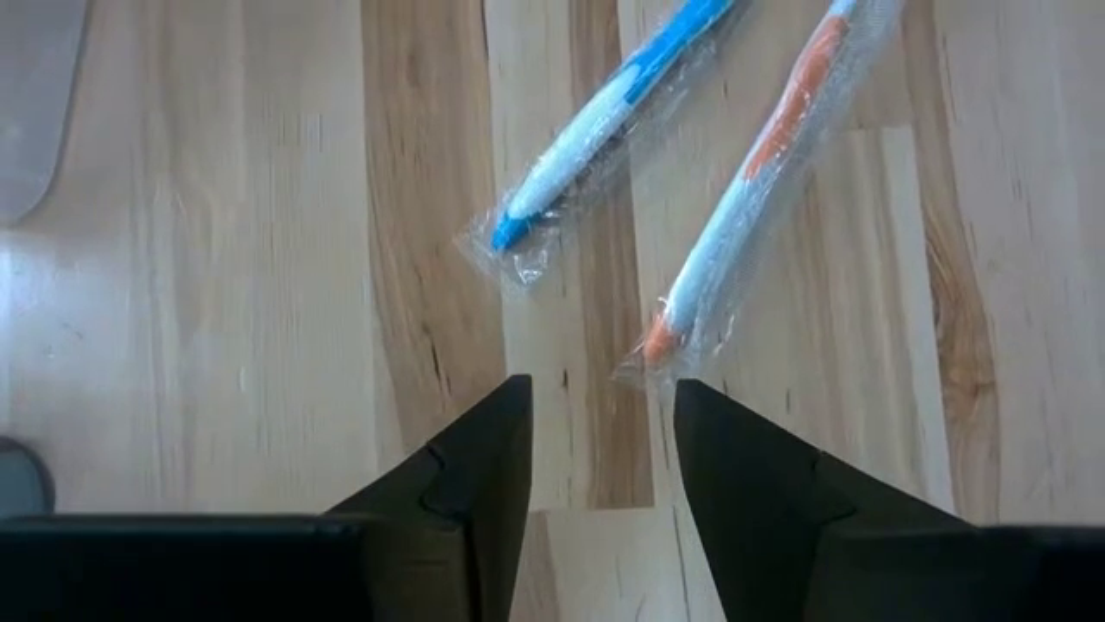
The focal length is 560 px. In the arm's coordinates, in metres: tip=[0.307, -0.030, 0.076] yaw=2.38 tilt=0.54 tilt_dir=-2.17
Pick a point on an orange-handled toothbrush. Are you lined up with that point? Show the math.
Orange-handled toothbrush: pixel (758, 165)
Going straight down, the gripper lands at: (611, 417)
Offset right in the image ≈ 0.049 m
Offset up in the image ≈ 0.077 m
Image right, in the arm's axes = (cos(yaw), sin(yaw)) = (cos(2.38), sin(2.38)) = (-0.724, 0.690)
Image up, in the arm's axes = (-sin(yaw), cos(yaw)) = (-0.690, -0.724)
Move = offset right · image right + offset up · image up = 0.049 · (-0.724, 0.690) + 0.077 · (-0.690, -0.724) = (-0.089, -0.022) m
Target = tip + move = (0.307, -0.030) + (-0.089, -0.022) = (0.218, -0.052) m
Length of the move = √((-0.089)² + (-0.022)²) = 0.092 m
Lined up (within 0.02 m)? 0.092 ≥ 0.02, so no
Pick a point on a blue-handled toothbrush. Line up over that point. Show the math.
Blue-handled toothbrush: pixel (594, 128)
Going straight down, the gripper lands at: (611, 417)
Offset right in the image ≈ -0.003 m
Offset up in the image ≈ 0.088 m
Image right, in the arm's axes = (cos(yaw), sin(yaw)) = (cos(2.38), sin(2.38)) = (-0.724, 0.690)
Image up, in the arm's axes = (-sin(yaw), cos(yaw)) = (-0.690, -0.724)
Move = offset right · image right + offset up · image up = -0.003 · (-0.724, 0.690) + 0.088 · (-0.690, -0.724) = (-0.059, -0.066) m
Target = tip + move = (0.307, -0.030) + (-0.059, -0.066) = (0.248, -0.096) m
Length of the move = √((-0.059)² + (-0.066)²) = 0.089 m
Lined up before the move (within 0.02 m)? 0.089 ≥ 0.02, so no
